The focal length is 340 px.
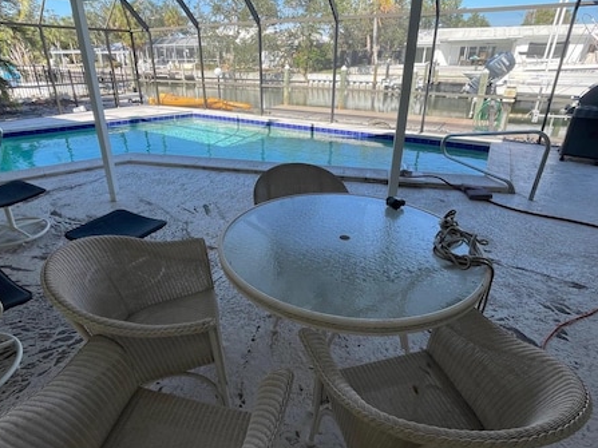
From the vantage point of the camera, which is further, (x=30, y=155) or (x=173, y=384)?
(x=30, y=155)

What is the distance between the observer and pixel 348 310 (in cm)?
116

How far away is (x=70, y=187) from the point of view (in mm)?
3559

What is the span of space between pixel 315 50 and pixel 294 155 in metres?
3.81

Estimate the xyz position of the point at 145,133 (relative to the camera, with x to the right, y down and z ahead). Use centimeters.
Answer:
(-374, -222, 792)

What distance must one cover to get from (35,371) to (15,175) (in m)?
3.30

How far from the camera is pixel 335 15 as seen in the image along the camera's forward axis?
6.71 meters

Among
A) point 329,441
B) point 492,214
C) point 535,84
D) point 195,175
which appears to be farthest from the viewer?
point 535,84

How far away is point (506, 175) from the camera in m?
4.36

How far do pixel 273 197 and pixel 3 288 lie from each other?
56.5 inches

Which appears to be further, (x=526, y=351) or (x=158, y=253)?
(x=158, y=253)

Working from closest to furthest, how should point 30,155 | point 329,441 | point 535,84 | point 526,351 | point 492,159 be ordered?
point 526,351 → point 329,441 → point 492,159 → point 30,155 → point 535,84

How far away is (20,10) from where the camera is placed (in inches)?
312

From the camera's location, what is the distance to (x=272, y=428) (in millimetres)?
845

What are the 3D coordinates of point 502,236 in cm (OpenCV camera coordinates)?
(165, 8, 293)

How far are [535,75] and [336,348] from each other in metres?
8.37

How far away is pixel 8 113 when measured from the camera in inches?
313

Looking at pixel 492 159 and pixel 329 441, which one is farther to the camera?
pixel 492 159

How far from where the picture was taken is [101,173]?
3920mm

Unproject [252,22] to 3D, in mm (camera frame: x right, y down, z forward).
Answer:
(-1100, -4702, 7525)

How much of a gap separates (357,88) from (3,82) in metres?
8.91

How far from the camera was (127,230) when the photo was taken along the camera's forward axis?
2.09 meters

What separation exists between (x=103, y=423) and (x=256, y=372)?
31.5 inches
